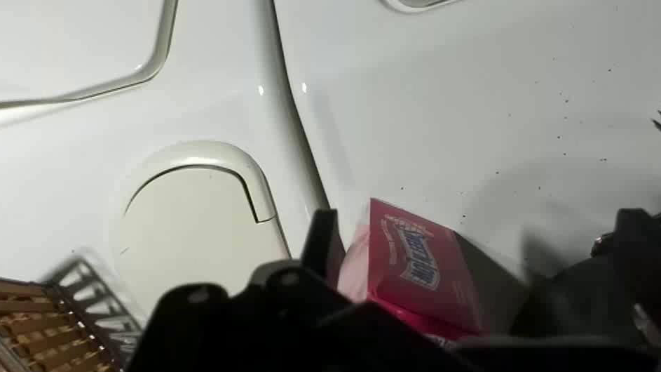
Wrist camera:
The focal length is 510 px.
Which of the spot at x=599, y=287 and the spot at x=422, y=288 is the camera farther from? The spot at x=599, y=287.
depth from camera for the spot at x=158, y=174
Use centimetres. 38.6 centimetres.
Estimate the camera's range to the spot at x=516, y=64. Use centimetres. 33.9 centimetres.
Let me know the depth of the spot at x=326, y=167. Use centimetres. 38.1 centimetres.
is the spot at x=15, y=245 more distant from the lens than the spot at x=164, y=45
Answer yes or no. Yes.
